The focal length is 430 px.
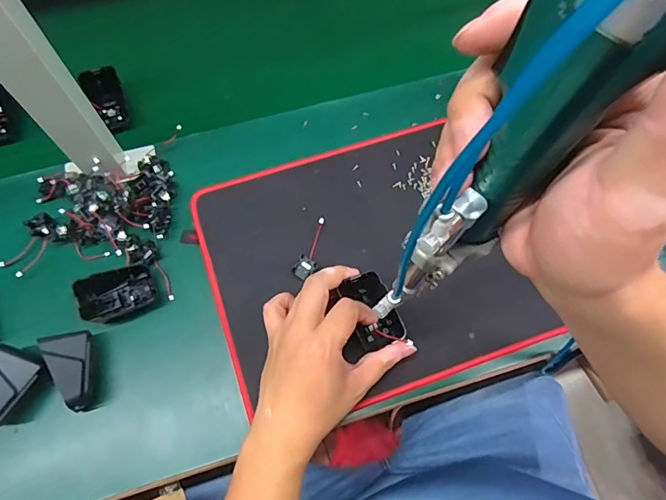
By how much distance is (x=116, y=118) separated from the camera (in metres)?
0.491

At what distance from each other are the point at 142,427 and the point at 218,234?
0.198 metres

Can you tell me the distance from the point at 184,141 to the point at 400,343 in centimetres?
32.0

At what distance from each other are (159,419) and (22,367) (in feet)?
0.419

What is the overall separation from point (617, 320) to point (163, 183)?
40.6 centimetres

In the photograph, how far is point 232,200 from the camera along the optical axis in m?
0.465

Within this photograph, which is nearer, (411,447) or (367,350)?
(367,350)

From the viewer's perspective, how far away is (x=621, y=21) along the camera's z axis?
0.124 m

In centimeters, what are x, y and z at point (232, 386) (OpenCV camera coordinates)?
(-9.6, 12.9, 40.7)

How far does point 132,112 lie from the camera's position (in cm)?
50.0

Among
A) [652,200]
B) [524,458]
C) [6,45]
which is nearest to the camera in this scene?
[652,200]

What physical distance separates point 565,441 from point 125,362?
0.500 metres

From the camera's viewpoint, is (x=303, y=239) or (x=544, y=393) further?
(x=544, y=393)

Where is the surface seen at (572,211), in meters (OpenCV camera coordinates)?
(0.090, -0.014, 0.169)

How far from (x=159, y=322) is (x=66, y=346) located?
82 mm

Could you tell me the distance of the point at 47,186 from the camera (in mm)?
445

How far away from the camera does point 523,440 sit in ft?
1.668

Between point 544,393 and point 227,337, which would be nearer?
point 227,337

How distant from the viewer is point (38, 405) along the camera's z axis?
39.2cm

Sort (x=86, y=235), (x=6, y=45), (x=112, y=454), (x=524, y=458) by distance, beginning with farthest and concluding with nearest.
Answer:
1. (x=524, y=458)
2. (x=86, y=235)
3. (x=112, y=454)
4. (x=6, y=45)

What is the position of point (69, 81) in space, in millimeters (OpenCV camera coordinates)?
(-226, -144, 361)

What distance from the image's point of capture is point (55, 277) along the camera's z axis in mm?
426

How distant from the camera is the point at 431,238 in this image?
0.629ft
